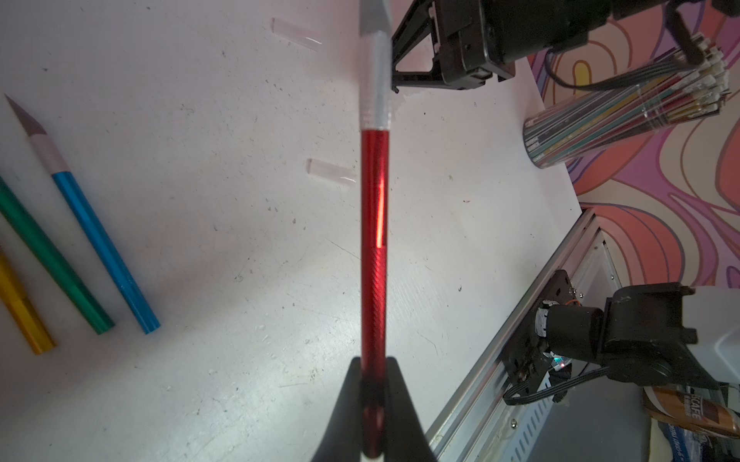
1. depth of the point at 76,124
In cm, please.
14.5 cm.
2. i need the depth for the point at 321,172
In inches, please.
The depth is 8.6 in.
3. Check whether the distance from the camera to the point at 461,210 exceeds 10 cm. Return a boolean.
True
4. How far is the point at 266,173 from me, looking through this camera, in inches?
Roughly 7.7 in.
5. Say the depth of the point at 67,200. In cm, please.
Around 13.7 cm.
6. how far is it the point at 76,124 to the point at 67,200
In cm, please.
Around 4.2 cm, point to point.
